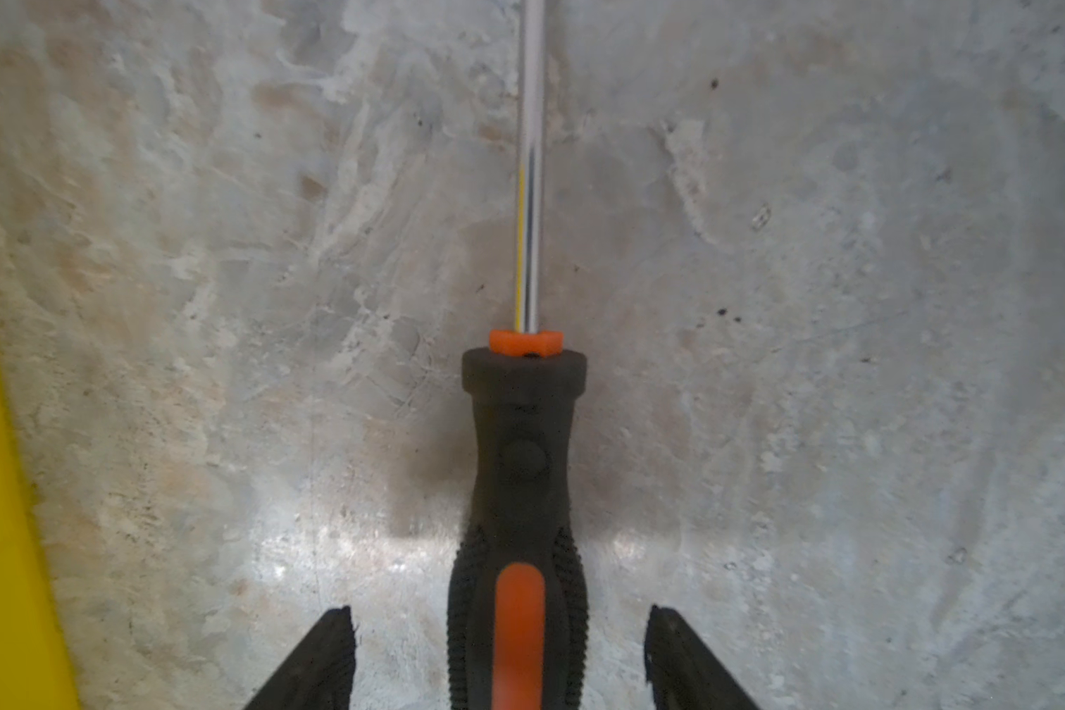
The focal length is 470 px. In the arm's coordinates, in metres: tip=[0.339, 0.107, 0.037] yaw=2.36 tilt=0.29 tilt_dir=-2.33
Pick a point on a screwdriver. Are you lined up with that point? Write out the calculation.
Screwdriver: pixel (520, 467)
Where the gripper would land: (511, 615)
Gap right in the image ≈ 0.002 m
Gap up in the image ≈ 0.029 m
Image right, in the arm's axes = (cos(yaw), sin(yaw)) = (cos(2.36), sin(2.36)) = (-0.710, 0.704)
Image up, in the arm's axes = (-sin(yaw), cos(yaw)) = (-0.704, -0.710)
Move = gap right · image right + gap up · image up = 0.002 · (-0.710, 0.704) + 0.029 · (-0.704, -0.710) = (-0.022, -0.019) m
Goal = tip + move = (0.339, 0.107) + (-0.022, -0.019) = (0.317, 0.088) m
Distance to move = √((-0.022)² + (-0.019)²) = 0.029 m
Lined up (within 0.02 m)? 0.029 ≥ 0.02, so no
